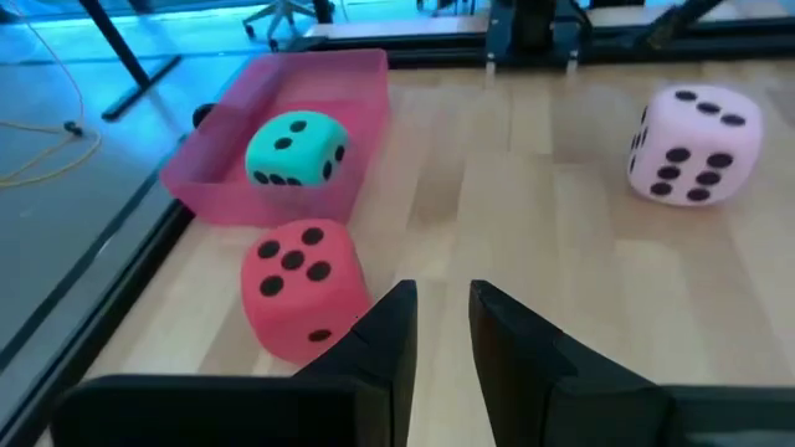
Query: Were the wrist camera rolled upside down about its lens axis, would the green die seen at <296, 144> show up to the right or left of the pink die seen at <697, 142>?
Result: Right
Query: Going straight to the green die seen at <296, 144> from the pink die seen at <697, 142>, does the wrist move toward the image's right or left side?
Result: Left
